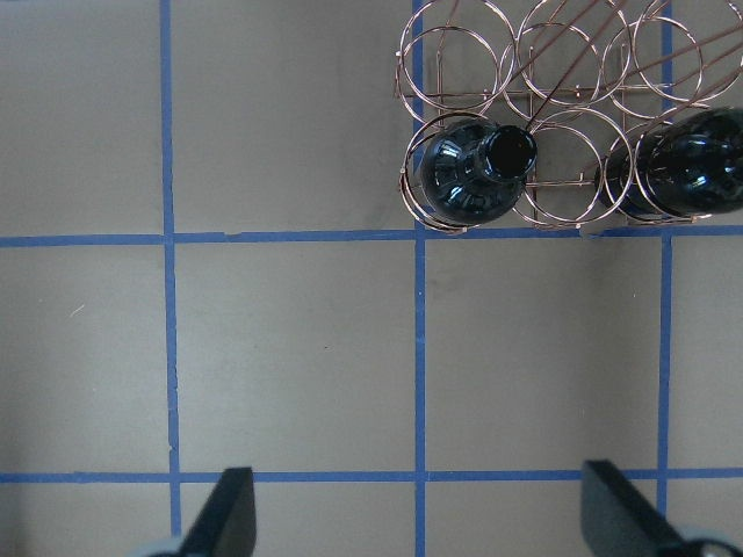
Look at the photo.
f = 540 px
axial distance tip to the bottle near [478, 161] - 12.9 cm
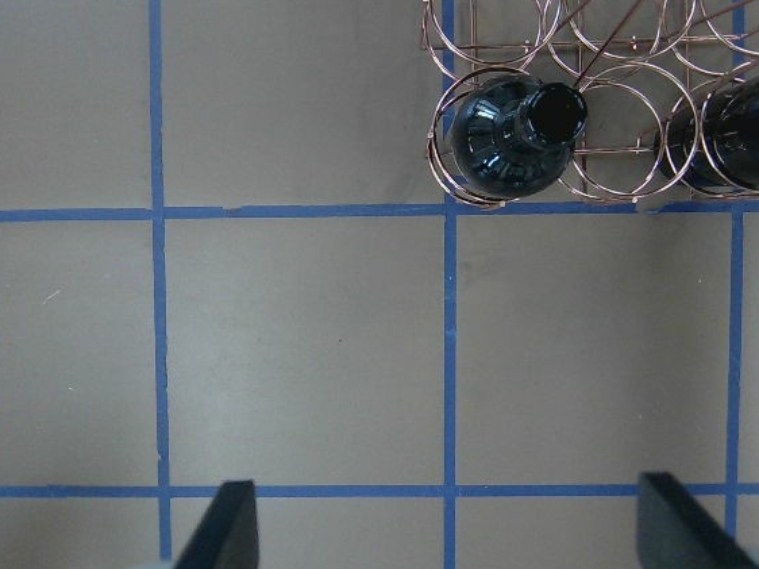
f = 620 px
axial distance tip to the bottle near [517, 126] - 13.3 cm
